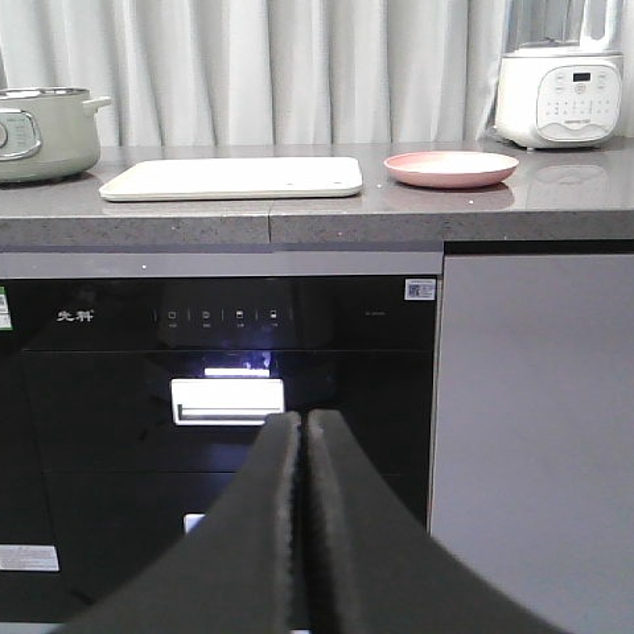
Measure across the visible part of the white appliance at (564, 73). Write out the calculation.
True span ≈ 21.5 cm
Edges: (499, 73), (621, 73)
Apparent span = 621 - 499 = 122 px
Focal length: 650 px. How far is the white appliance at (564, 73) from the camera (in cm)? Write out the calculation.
Distance from the camera = focal length × true span / apparent span = 650 × 21.5 / 122 = 114.5 cm
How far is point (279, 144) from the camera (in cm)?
144.2
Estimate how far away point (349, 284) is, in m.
0.88
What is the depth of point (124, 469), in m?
1.01
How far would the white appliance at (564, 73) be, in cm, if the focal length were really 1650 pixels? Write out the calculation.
Distance from the camera = focal length × true span / apparent span = 1650 × 21.5 / 122 = 290.8 cm
